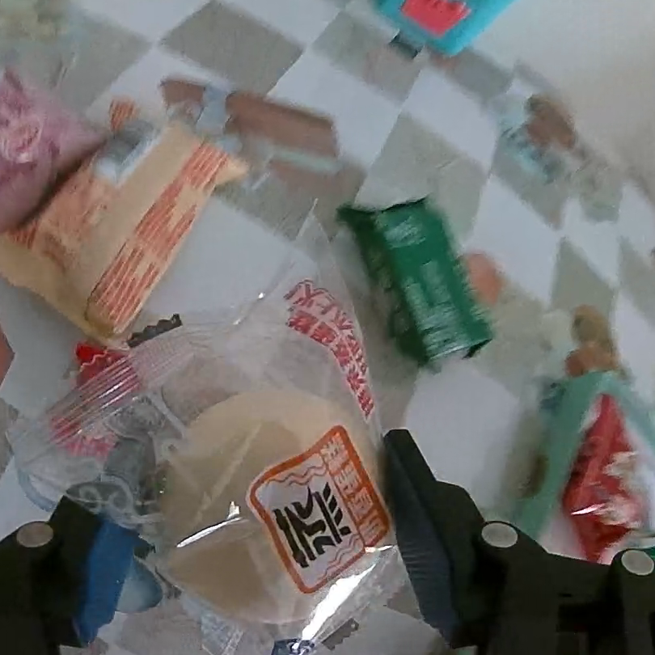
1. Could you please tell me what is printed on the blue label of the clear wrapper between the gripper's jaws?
The label is actually orange and white rather than blue, and it has large black characters on it.
2. From where this photo was taken, how far away is the green packet located at [414, 280]? No need to be exact.
204 mm
3. Find the depth of the orange packet located at [127, 235]. No need to be exact.
162 mm
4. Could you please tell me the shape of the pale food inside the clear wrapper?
It is round, like a disc.
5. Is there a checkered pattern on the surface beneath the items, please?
Yes, there is.
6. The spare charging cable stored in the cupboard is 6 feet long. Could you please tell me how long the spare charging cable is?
6 feet
7. Measure the green packet located at [414, 280] for me, longest side. No need to be exact.
71 mm
